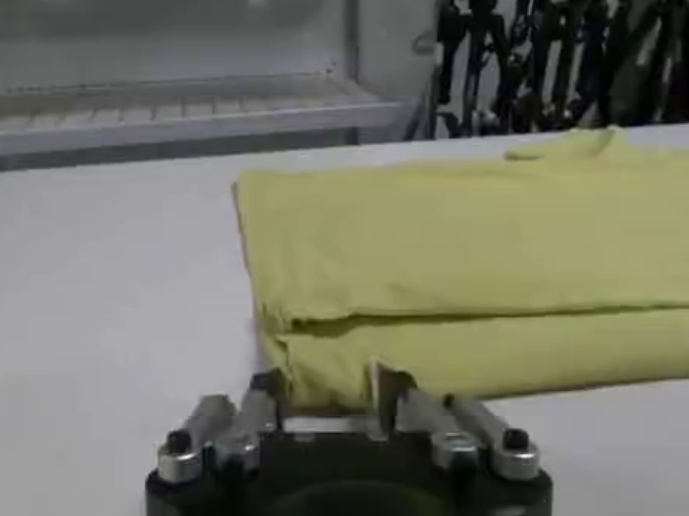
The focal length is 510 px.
Can you tell how far point (480, 250) is from the camera? No need to be exact.

35 centimetres.

What's the depth to point (674, 388)? No need to be exact.

24 centimetres.

Calculate the distance from point (674, 388) to point (444, 91). No need to be exact.

112 centimetres.

How far back from the lens is point (507, 5)? No need to be exact.

111 centimetres.

I'd like the distance from the camera to point (444, 91). No need to be exact.

126 centimetres.

Kindly provide the distance between point (124, 418) and point (11, 458). No need to be exact.

4 centimetres.

Point (124, 418): less than 40 centimetres from camera? Write 1 for yes and 0 for no.

1

